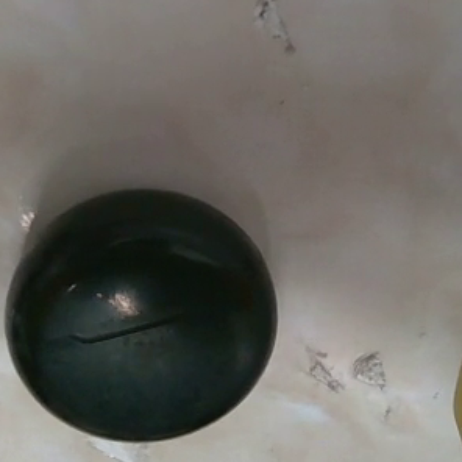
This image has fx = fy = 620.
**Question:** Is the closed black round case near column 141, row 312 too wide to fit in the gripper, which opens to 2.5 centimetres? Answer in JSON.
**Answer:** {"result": true}

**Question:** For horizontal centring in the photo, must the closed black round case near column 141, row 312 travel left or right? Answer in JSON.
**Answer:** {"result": "right"}

